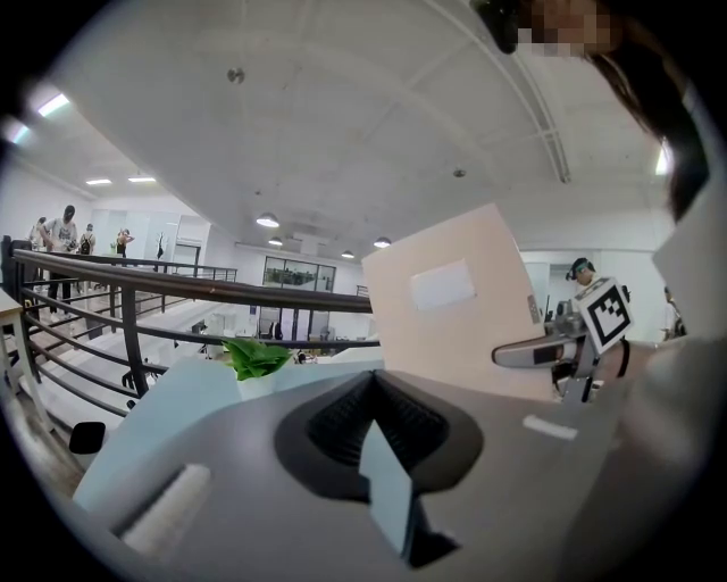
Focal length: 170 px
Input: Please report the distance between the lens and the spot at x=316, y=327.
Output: 21.5 ft
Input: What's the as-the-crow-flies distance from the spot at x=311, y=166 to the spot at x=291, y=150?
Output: 1.7 ft
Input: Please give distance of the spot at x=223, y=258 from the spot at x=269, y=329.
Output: 9.6 ft
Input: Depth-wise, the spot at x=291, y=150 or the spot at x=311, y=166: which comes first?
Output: the spot at x=291, y=150
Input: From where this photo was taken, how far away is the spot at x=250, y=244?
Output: 17.3 ft
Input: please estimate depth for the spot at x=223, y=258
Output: 14.0 ft
